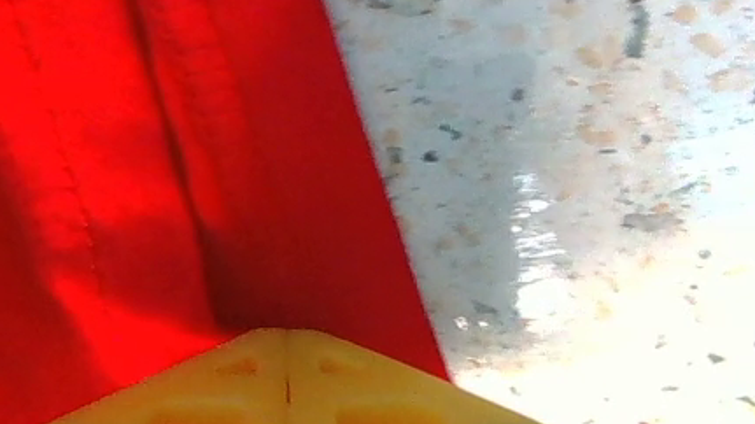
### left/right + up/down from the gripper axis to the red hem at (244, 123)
0.6 centimetres to the left, then 3.3 centimetres up

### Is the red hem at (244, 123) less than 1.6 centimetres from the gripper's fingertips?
nope

